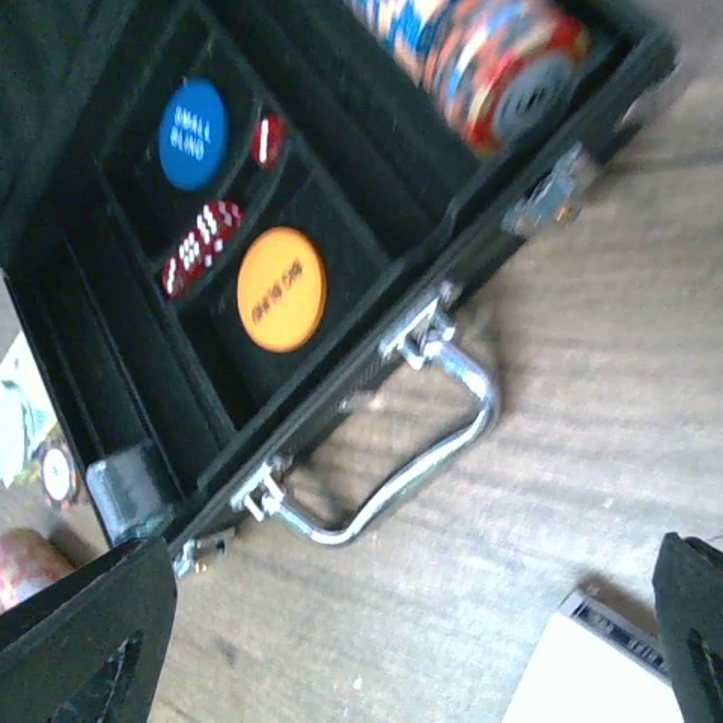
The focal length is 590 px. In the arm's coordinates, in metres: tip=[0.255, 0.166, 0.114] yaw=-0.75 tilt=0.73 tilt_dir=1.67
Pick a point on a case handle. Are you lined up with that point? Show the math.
Case handle: pixel (425, 339)
Where the gripper would land if it went straight down: (599, 480)
Offset right in the image ≈ -0.046 m
Offset up in the image ≈ 0.043 m
Image right, in the arm's axes = (cos(yaw), sin(yaw)) = (cos(-0.75), sin(-0.75)) = (0.732, -0.682)
Image up, in the arm's axes = (-sin(yaw), cos(yaw)) = (0.682, 0.732)
Move = offset right × image right + offset up × image up = -0.046 × (0.732, -0.682) + 0.043 × (0.682, 0.732) = (-0.004, 0.063) m
Goal = tip + move = (0.255, 0.166) + (-0.004, 0.063) = (0.251, 0.229) m
Length of the move = √((-0.004)² + 0.063²) = 0.063 m
Lined up (within 0.02 m)? 0.063 ≥ 0.02, so no
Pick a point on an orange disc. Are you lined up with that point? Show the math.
Orange disc: pixel (280, 289)
Where the gripper would land if it went straight down: (599, 480)
Offset right in the image ≈ -0.125 m
Offset up in the image ≈ 0.067 m
Image right, in the arm's axes = (cos(yaw), sin(yaw)) = (cos(-0.75), sin(-0.75)) = (0.732, -0.682)
Image up, in the arm's axes = (-sin(yaw), cos(yaw)) = (0.682, 0.732)
Move = offset right × image right + offset up × image up = -0.125 × (0.732, -0.682) + 0.067 × (0.682, 0.732) = (-0.046, 0.134) m
Goal = tip + move = (0.255, 0.166) + (-0.046, 0.134) = (0.209, 0.300) m
Length of the move = √((-0.046)² + 0.134²) = 0.142 m
Lined up (within 0.02 m)? 0.142 ≥ 0.02, so no
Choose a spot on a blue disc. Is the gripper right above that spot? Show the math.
Blue disc: pixel (193, 119)
Where the gripper would land if it went straight down: (599, 480)
Offset right in the image ≈ -0.180 m
Offset up in the image ≈ 0.149 m
Image right, in the arm's axes = (cos(yaw), sin(yaw)) = (cos(-0.75), sin(-0.75)) = (0.732, -0.682)
Image up, in the arm's axes = (-sin(yaw), cos(yaw)) = (0.682, 0.732)
Move = offset right × image right + offset up × image up = -0.180 × (0.732, -0.682) + 0.149 × (0.682, 0.732) = (-0.030, 0.232) m
Goal = tip + move = (0.255, 0.166) + (-0.030, 0.232) = (0.225, 0.398) m
Length of the move = √((-0.030)² + 0.232²) = 0.234 m
Lined up (within 0.02 m)? 0.234 ≥ 0.02, so no
